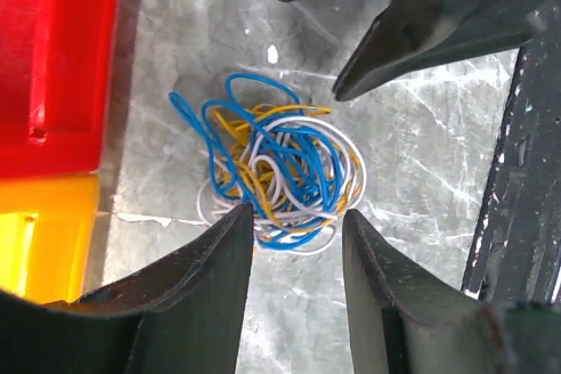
### fingers to the yellow bin at 22,230 how far
The gap is 94 mm.

### Looking at this frame, should the TCP go left to align with the red bin at 16,128?
yes

### How far in front of the tool tip does the red bin at 16,128 sit along the approach axis, ignoring sideways offset?
About 27 mm, forward only.

